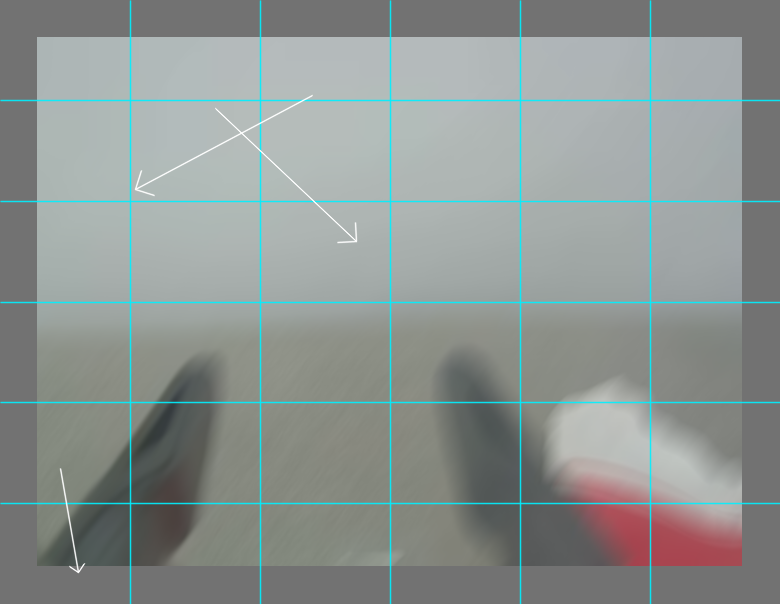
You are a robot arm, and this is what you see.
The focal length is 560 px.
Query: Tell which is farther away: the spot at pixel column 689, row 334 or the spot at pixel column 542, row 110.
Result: spot at pixel column 542, row 110
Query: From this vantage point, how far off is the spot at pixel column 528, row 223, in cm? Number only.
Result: 66.6
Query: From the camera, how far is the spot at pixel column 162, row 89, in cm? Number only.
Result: 54.7
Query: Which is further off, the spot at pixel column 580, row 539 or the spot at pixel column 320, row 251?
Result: spot at pixel column 320, row 251
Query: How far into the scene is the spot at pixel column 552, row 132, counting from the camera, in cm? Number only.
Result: 62.3
